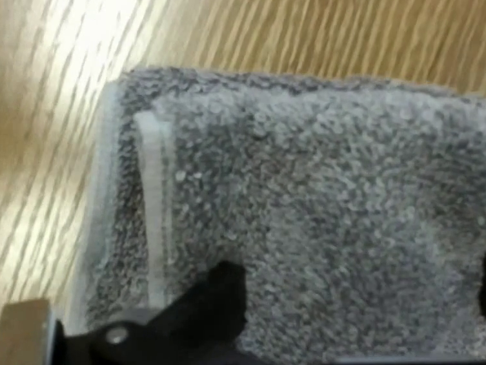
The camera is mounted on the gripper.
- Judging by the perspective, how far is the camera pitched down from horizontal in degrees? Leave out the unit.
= 85
